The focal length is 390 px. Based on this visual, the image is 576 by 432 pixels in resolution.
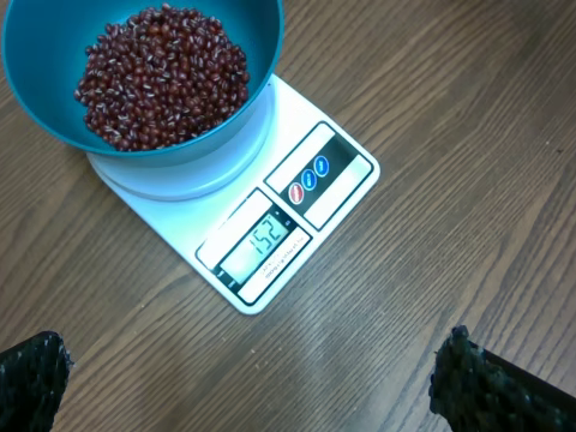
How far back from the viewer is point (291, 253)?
0.279 m

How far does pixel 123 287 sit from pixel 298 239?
135mm

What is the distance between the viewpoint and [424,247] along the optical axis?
0.303m

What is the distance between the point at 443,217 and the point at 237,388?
0.654 ft

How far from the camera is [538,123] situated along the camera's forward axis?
33.4 centimetres

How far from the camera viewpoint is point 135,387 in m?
0.266

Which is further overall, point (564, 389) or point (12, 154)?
point (12, 154)

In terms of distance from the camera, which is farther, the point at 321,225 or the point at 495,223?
the point at 495,223

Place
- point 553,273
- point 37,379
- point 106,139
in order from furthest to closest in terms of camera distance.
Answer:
1. point 553,273
2. point 106,139
3. point 37,379

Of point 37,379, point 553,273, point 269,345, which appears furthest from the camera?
point 553,273

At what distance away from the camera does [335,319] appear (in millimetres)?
285

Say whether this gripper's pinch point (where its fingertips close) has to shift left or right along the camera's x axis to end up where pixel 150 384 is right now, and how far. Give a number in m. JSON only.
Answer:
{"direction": "left", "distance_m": 0.089}

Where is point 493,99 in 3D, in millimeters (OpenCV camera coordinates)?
(171, -98, 337)

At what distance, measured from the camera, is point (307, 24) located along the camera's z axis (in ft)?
1.138

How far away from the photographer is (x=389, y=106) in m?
0.331

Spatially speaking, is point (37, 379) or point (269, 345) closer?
point (37, 379)

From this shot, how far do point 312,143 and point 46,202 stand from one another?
21.5 cm

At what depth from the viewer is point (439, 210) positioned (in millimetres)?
311

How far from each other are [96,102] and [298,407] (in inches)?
10.07

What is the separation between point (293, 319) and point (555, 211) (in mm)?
219

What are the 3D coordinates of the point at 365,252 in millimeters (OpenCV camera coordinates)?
(57, 28, 299)

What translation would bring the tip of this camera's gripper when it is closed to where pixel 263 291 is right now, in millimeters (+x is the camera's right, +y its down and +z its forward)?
(-9, 18, 177)

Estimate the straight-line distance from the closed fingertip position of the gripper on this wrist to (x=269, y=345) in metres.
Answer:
0.193

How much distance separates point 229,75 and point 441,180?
0.596 ft

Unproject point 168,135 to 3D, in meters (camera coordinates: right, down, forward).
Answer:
(-0.080, -0.054, 0.255)

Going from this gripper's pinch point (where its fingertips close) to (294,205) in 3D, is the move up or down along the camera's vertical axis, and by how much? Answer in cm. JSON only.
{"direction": "up", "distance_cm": 4.1}

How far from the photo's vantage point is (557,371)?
286 mm
